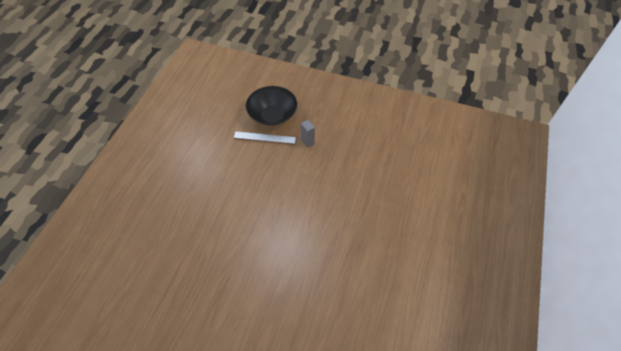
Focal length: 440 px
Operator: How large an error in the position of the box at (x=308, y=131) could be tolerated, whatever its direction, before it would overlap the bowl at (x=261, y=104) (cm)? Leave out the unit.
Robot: 5.1
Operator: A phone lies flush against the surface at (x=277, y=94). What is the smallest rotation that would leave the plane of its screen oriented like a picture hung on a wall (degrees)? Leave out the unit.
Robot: 43
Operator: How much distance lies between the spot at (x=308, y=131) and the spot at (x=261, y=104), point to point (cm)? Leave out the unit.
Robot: 20.2
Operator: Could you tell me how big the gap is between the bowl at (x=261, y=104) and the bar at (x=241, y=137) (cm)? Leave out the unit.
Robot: 2.5
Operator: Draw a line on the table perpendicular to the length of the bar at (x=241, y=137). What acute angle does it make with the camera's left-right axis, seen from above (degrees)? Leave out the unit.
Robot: 84
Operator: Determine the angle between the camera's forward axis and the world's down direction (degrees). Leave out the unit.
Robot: 34
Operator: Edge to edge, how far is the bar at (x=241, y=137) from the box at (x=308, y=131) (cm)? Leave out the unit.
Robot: 1.5
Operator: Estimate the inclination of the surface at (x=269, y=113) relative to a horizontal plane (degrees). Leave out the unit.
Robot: 0
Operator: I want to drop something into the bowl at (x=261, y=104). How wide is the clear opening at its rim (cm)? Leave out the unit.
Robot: 13.6
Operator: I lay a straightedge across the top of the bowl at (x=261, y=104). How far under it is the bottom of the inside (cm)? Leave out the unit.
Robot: 3.9
